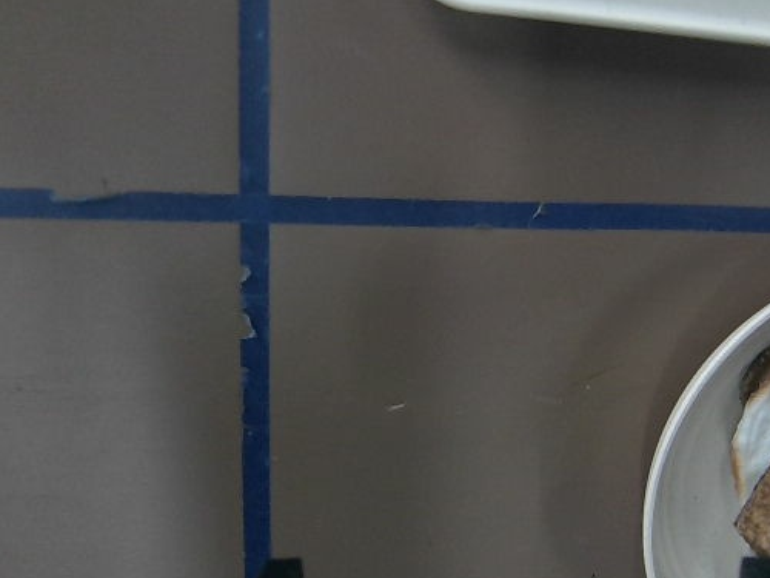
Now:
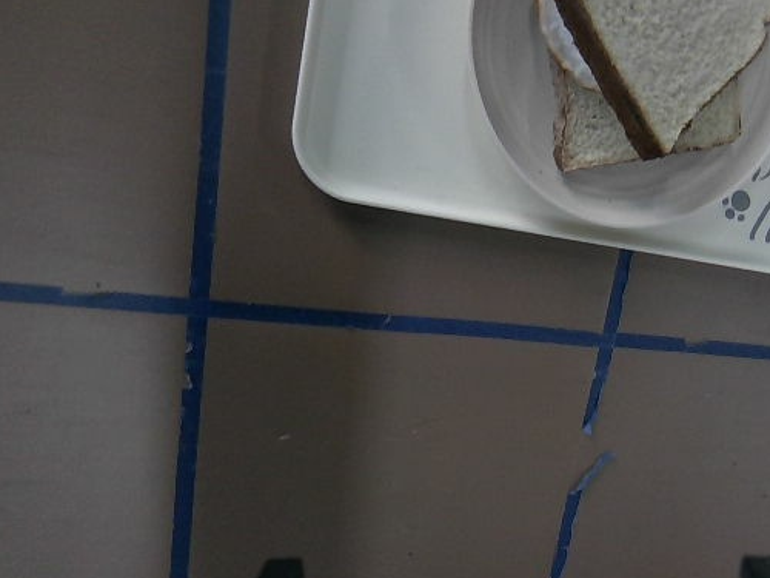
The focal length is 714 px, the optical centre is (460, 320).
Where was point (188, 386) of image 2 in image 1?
[249, 334]
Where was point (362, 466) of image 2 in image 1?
[517, 444]
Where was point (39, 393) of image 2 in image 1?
[33, 359]
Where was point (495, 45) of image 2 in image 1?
out of view
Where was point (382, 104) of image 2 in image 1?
out of view
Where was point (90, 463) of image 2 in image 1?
[117, 462]
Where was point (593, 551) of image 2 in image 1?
out of view
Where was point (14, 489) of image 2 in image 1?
[13, 508]
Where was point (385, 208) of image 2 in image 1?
[523, 31]
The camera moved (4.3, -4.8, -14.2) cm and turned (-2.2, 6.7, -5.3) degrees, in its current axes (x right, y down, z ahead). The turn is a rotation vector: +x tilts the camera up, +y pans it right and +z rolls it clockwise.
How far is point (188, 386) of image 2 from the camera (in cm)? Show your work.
Match in image 1: (249, 334)
Lens distortion: small
With the camera's turn undone = (249, 334) rotated by (2.2, -6.7, 5.3) degrees = (155, 282)
Shift in y = 282 - 386 = -104 px
Pixels from centre = 282 - 320 = -38 px
Depth = (focal length · move down - pixels from centre · move ahead) / shift = (714 · (-4.8) - (-38) · (-14.2)) / (-104) = (-3427.2 - 539.6) / (-104) = -3966.8 / (-104) = 38.1 cm
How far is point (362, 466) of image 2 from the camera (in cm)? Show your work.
Match in image 1: (517, 444)
Lens distortion: small
With the camera's turn undone = (517, 444) rotated by (2.2, -6.7, 5.3) degrees = (423, 417)
Shift in x = 423 - 362 = 61 px
Pixels from centre = 423 - 460 = -37 px
Depth = (focal length · move right - pixels from centre · move ahead) / shift = (714 · 4.3 - (-37) · (-14.2)) / 61 = (3070.2 - 525.4) / 61 = 2544.8 / 61 = 41.7 cm
